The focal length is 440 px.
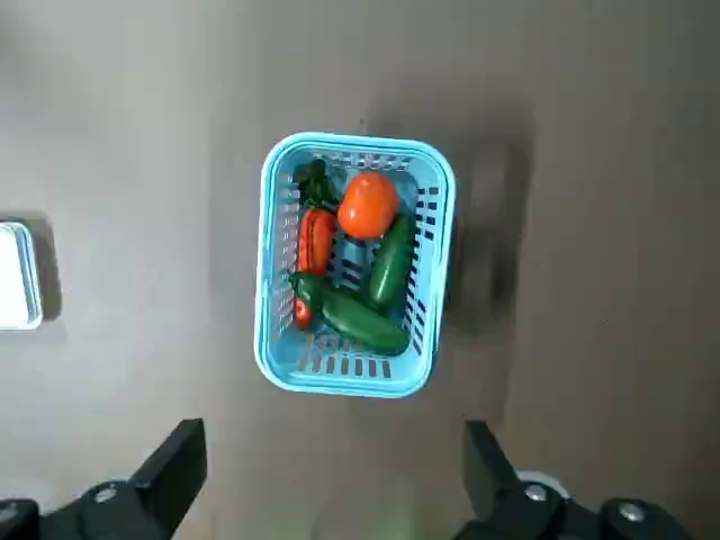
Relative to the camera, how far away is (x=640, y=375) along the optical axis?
0.646 m

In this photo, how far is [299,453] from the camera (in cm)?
66.1

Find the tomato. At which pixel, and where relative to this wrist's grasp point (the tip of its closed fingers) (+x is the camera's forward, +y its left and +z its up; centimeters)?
(369, 204), offset (36.1, -1.8, 13.5)

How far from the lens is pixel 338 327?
0.551 metres

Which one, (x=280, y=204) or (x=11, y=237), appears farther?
(x=11, y=237)

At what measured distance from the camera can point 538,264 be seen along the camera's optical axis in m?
0.616

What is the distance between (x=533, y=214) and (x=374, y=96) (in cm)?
27.1

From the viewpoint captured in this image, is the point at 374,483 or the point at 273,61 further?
the point at 374,483

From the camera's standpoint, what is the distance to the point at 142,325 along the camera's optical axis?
624 mm

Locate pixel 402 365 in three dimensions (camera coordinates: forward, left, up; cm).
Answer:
(52.8, -4.9, -11.3)

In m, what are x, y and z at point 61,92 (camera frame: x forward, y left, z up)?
(0.568, 0.394, 0.236)

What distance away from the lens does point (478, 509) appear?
0.396 ft

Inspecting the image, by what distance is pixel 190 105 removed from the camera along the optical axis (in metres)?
0.572

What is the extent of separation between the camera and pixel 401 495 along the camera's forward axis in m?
0.675

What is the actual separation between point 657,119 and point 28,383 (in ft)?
3.166

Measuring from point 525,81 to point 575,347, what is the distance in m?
0.381

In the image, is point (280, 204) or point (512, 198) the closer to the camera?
point (280, 204)

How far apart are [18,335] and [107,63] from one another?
40.4 centimetres

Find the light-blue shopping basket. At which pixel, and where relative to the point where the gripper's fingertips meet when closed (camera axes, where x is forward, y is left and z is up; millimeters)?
(357, 141), offset (280, -4, 186)
